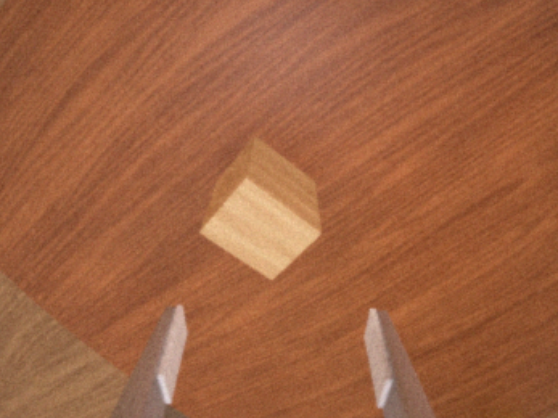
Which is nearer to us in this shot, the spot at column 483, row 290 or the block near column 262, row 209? The block near column 262, row 209
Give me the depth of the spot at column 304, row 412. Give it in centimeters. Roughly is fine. ~38 cm
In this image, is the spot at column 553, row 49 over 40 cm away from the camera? No
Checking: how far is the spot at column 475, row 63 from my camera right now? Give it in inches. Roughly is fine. ~8 in
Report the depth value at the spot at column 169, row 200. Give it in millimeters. ~262 mm
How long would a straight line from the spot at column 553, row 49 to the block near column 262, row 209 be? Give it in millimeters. ~202 mm
